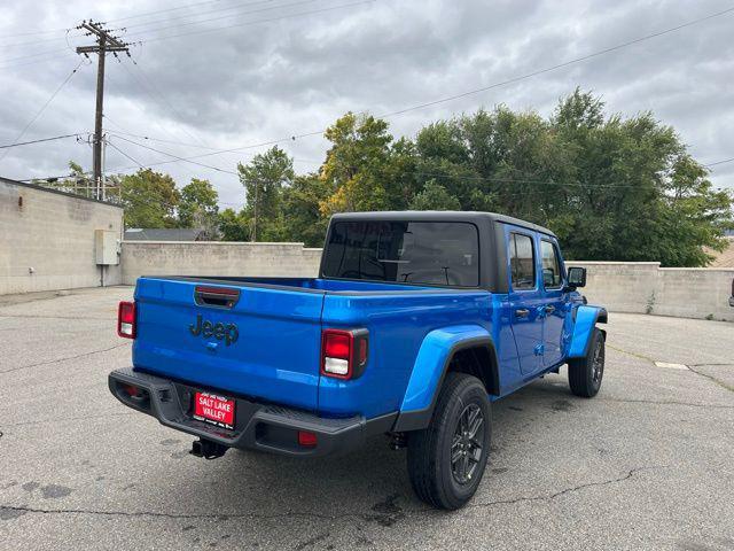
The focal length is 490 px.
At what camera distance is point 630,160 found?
2905 centimetres

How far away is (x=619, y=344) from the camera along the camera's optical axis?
10.1 meters

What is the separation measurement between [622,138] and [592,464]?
31300 mm

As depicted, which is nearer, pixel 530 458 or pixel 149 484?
pixel 149 484

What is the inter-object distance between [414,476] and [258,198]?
56.5 m

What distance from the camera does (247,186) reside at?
57.8 metres

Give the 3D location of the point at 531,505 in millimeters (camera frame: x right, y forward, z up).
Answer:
(1026, 3082, -1434)

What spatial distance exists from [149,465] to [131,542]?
1.03 meters

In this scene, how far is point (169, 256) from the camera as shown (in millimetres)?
20422

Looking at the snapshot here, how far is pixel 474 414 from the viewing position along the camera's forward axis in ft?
10.4

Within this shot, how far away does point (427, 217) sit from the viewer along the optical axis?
154 inches

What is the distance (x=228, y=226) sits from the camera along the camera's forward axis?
5666 cm

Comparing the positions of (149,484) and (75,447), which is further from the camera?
(75,447)

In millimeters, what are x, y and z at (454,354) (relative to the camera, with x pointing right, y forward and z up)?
(526, 2965, -471)

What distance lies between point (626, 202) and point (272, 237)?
108 feet

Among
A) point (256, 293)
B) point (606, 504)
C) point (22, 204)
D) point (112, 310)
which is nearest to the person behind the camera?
point (256, 293)

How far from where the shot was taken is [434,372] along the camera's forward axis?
2676 mm

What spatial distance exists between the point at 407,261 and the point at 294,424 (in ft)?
6.51

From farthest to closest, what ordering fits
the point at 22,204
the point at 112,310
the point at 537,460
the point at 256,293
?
the point at 22,204, the point at 112,310, the point at 537,460, the point at 256,293

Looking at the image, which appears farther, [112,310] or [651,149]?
[651,149]

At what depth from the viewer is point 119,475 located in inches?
132

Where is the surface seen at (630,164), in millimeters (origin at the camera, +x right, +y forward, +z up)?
(15529, 29156, 6530)

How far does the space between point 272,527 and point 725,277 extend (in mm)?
17986
